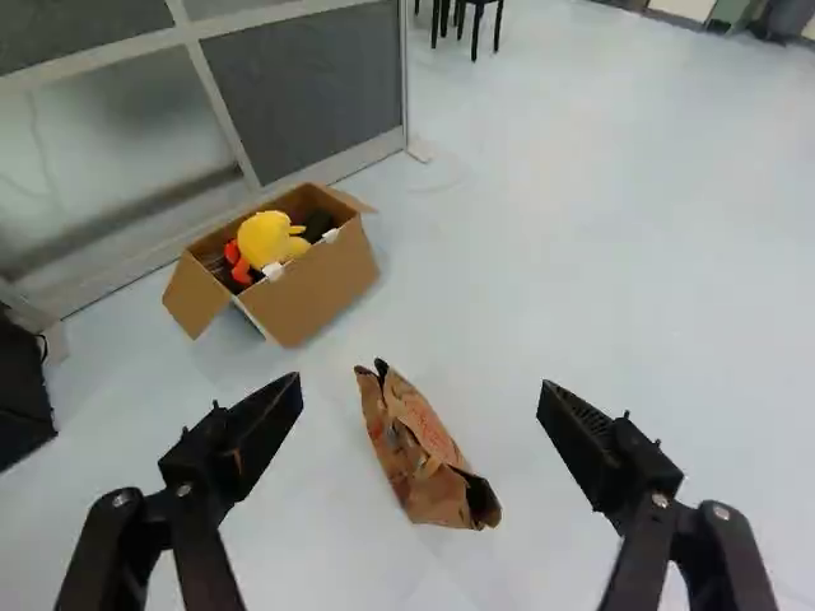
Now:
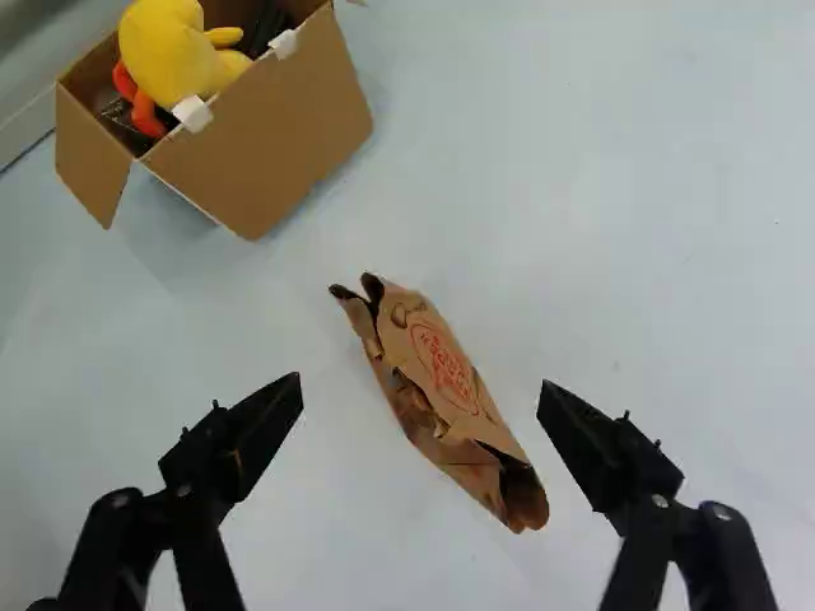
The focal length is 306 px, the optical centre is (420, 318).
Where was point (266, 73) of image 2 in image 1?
[320, 250]
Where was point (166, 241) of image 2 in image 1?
[220, 351]
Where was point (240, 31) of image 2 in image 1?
[303, 227]
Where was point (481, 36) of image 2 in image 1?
[451, 223]
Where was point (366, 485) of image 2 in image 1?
[364, 562]
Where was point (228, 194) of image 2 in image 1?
[281, 317]
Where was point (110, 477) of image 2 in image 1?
hidden
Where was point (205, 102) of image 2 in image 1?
[282, 265]
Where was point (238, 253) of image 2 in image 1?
[275, 360]
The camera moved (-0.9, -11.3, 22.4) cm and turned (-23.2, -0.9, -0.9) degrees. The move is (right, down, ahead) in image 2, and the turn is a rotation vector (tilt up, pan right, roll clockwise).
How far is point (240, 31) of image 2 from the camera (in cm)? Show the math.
Same point in image 1: (303, 227)
Lens distortion: too large to triangulate
Depth by eye ≈ 54.0 cm
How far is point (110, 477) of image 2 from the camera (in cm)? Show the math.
Same point in image 1: hidden, so can't triangulate
Depth by eye ≈ 65.3 cm
